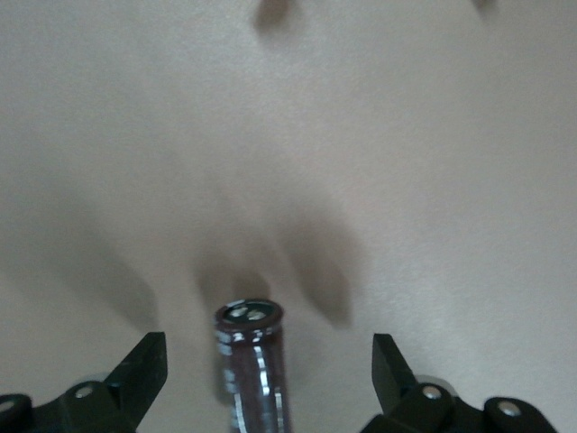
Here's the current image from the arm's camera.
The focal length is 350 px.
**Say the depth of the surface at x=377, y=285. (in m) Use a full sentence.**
The estimated depth of the surface at x=377, y=285 from the camera is 0.166 meters.

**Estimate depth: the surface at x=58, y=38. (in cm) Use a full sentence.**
From the viewpoint of this photo, the surface at x=58, y=38 is 14.2 centimeters away.

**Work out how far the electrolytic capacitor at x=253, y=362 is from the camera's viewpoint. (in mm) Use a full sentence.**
The distance from the camera to the electrolytic capacitor at x=253, y=362 is 139 millimeters.

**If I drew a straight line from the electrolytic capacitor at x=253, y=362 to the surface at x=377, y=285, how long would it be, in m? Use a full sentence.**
Measured point to point, the electrolytic capacitor at x=253, y=362 and the surface at x=377, y=285 are 0.067 meters apart.

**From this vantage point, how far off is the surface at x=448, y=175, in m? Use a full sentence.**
In camera coordinates, the surface at x=448, y=175 has a depth of 0.158 meters.

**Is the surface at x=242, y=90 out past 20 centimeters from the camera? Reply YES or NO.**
NO.

